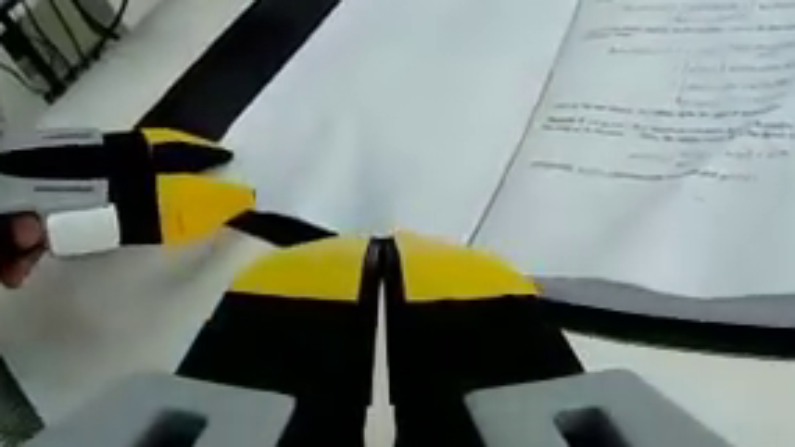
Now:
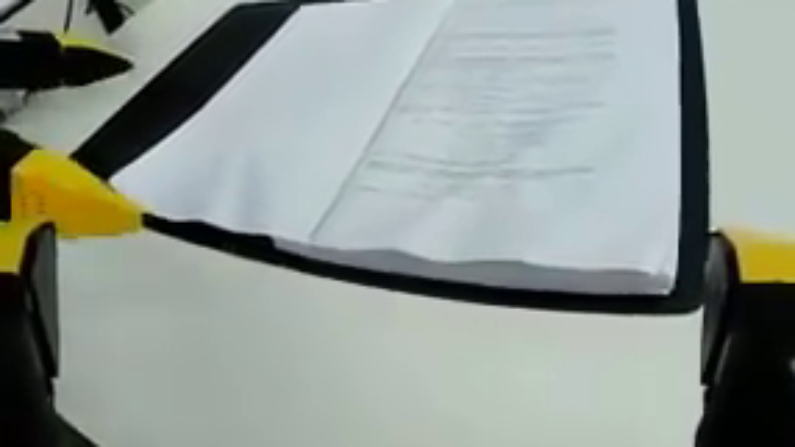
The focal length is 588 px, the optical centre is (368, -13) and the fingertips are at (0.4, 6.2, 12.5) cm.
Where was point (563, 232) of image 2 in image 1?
out of view
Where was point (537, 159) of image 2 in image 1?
out of view
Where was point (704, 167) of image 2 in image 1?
out of view
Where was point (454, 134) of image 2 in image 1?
[675, 69]
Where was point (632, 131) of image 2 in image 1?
out of view
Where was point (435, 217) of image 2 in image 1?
[671, 214]
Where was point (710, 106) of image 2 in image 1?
out of view
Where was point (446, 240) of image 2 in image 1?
[697, 255]
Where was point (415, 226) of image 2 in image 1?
[642, 230]
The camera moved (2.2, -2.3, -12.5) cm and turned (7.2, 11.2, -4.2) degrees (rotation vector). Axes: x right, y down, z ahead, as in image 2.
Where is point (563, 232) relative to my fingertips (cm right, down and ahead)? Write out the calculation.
In image 1: out of view, so can't triangulate
Depth by eye ≈ 24.3 cm
Right of the camera ≈ 8.9 cm
Down from the camera ≈ 11.3 cm
From the fingertips = (right, down, depth) − fingertips = (8.9, 11.3, 24.3) − (0.4, 6.2, 12.5) = (8.5, 5.1, 11.8) cm
Between the fingers? no
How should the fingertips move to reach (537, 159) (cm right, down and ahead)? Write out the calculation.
In image 1: out of view, so can't triangulate
Depth by eye ≈ 29.3 cm
Right of the camera ≈ 9.0 cm
Down from the camera ≈ 9.1 cm
From the fingertips = (right, down, depth) − fingertips = (9.0, 9.1, 29.3) − (0.4, 6.2, 12.5) = (8.6, 2.9, 16.8) cm
Between the fingers? no
